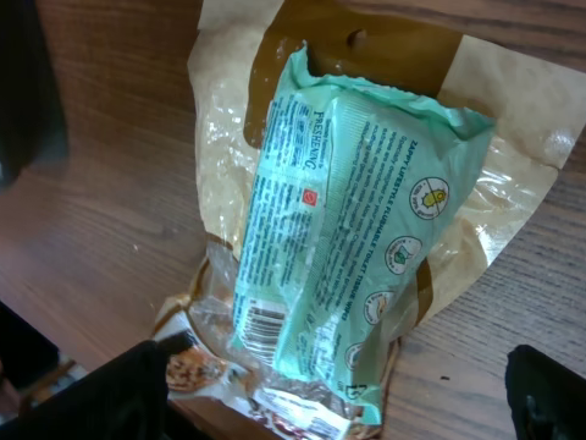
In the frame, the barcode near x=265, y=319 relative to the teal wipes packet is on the left.
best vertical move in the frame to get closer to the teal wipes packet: up
